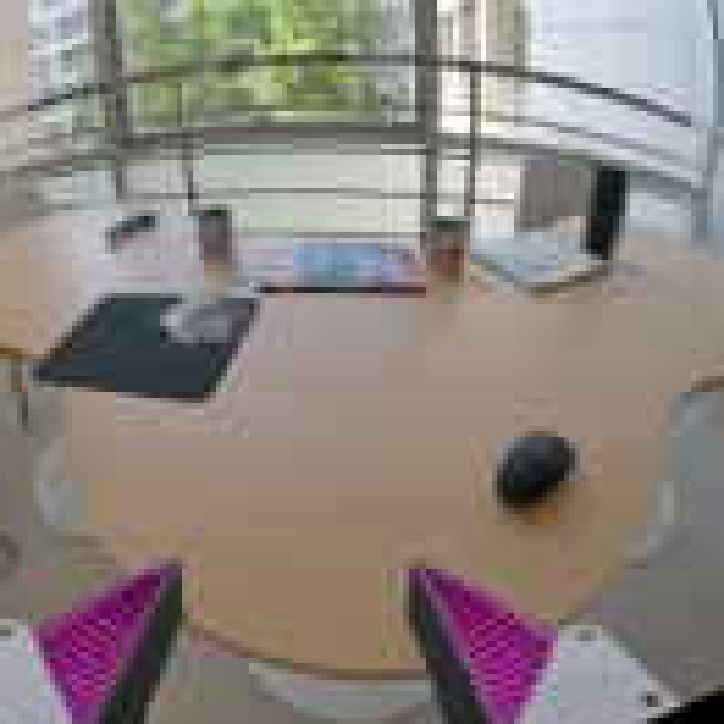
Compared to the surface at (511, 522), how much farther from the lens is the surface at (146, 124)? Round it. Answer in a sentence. The surface at (146, 124) is farther from the camera than the surface at (511, 522) by 62 inches.
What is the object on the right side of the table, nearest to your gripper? It is a computer mouse.
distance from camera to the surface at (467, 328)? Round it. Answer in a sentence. The camera sees the surface at (467, 328) at a depth of 28 inches.
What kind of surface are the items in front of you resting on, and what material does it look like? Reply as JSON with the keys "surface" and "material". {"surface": "table", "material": "light wood"}
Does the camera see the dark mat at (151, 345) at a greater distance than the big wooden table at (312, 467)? yes
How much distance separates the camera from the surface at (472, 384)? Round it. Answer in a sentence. The camera's distance to the surface at (472, 384) comes out to 24 inches.
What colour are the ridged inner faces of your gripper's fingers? Bright magenta
